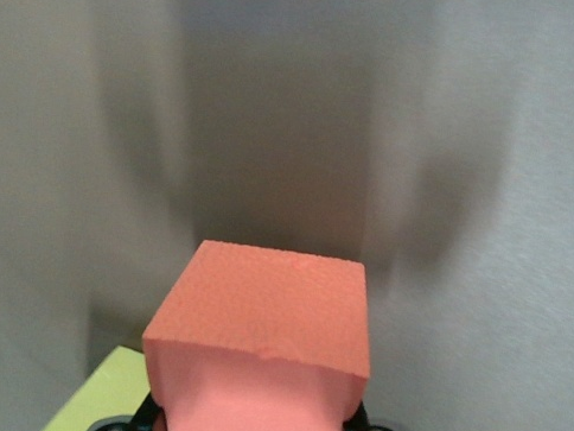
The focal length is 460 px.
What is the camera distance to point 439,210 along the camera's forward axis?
0.510 ft

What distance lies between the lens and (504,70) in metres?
0.137

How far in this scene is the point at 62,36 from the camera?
0.592 feet

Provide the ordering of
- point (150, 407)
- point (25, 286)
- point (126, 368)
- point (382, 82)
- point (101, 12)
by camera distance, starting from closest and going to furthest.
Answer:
point (150, 407)
point (382, 82)
point (101, 12)
point (126, 368)
point (25, 286)

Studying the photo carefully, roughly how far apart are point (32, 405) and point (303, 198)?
0.217m

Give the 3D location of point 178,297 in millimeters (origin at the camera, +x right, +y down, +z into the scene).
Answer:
(-32, 24, 135)

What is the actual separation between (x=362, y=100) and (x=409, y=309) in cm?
7.8

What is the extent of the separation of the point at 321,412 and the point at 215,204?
92 mm

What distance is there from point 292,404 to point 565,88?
0.119 meters

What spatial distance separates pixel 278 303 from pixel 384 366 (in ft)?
0.225

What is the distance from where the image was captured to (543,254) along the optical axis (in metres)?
0.149

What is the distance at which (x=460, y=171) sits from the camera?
0.149m

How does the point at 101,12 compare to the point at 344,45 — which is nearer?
the point at 344,45

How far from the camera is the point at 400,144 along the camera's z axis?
0.501ft

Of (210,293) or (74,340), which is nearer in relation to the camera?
(210,293)

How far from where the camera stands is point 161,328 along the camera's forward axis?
12.1 centimetres

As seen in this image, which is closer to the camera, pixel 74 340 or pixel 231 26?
pixel 231 26

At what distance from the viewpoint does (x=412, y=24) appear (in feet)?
0.463

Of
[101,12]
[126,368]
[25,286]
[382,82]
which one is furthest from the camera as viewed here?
[25,286]

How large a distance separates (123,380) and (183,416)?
0.086m

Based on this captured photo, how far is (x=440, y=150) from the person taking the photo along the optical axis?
0.490ft

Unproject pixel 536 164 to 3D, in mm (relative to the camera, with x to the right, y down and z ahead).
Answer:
(77, -16, 142)

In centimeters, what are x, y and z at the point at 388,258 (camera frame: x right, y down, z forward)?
(3.7, 1.6, 16.6)
